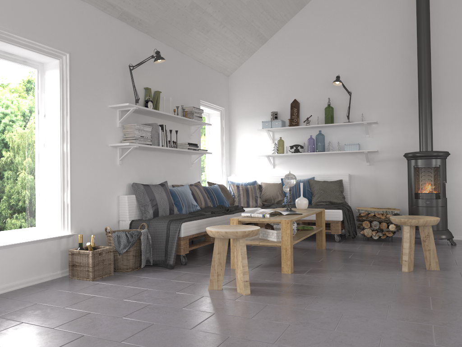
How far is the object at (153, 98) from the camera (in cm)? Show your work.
Endpoints: (147, 87), (147, 107)
True size ≈ 24.5 cm
Size in pixels = 107 − 87 = 20 px
Focal length ≈ 400 px
Distance = focal length × true size / size in pixels = 400 × 24.5 / 20 = 490.0 cm
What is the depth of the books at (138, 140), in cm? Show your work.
Endpoints: (122, 139), (151, 140)
True size ≈ 32.4 cm
Size in pixels = √((151 − 122)² + (140 − 139)²) = 29 px
Distance = focal length × true size / size in pixels = 400 × 32.4 / 29 = 446.9 cm
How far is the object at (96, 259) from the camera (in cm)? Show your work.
Endpoints: (97, 246), (94, 278)
True size ≈ 29.4 cm
Size in pixels = √((97 − 94)² + (278 − 246)²) = 32 px
Distance = focal length × true size / size in pixels = 400 × 29.4 / 32 = 367.5 cm
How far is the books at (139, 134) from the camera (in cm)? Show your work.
Endpoints: (124, 134), (151, 135)
True size ≈ 30.5 cm
Size in pixels = √((151 − 124)² + (135 − 134)²) = 27 px
Distance = focal length × true size / size in pixels = 400 × 30.5 / 27 = 451.9 cm
